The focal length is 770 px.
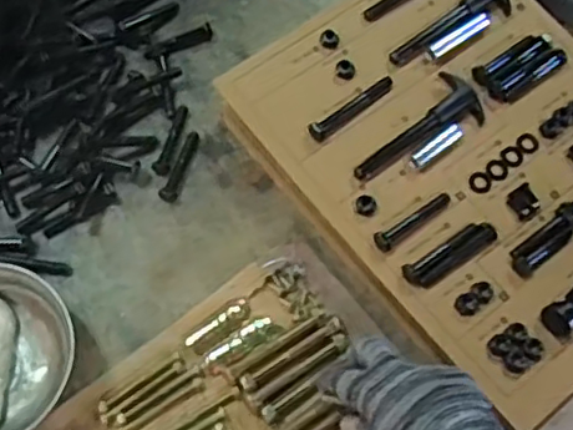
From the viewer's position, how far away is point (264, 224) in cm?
69.4

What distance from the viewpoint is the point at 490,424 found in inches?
20.68

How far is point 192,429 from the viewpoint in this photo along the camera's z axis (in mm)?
607

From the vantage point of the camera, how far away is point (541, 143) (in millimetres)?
700

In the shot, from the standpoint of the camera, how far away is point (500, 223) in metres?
0.660

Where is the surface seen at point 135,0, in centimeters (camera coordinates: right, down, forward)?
(-15.6, -22.1, 78.3)

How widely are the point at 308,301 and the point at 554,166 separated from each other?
249 millimetres

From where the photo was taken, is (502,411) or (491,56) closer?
(502,411)

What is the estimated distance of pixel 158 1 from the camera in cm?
79.4

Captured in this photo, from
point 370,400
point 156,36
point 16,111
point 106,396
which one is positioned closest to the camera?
point 370,400

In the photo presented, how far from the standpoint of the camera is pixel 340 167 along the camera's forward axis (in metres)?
0.667

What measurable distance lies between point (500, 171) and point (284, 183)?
18.9 centimetres

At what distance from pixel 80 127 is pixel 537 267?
1.402 feet

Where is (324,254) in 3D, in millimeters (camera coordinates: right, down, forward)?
(34, 36, 691)

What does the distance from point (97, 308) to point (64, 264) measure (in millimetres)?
49

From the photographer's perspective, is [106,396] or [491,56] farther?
[491,56]

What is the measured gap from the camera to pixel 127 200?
69.7cm

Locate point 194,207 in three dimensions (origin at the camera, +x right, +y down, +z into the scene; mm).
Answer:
(-84, -7, 698)

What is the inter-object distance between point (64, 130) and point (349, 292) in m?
0.308

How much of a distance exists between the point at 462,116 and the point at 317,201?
0.156 meters

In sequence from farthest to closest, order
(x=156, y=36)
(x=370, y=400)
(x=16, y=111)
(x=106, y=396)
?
(x=156, y=36)
(x=16, y=111)
(x=106, y=396)
(x=370, y=400)

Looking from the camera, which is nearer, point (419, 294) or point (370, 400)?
point (370, 400)

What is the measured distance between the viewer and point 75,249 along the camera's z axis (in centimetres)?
67.3
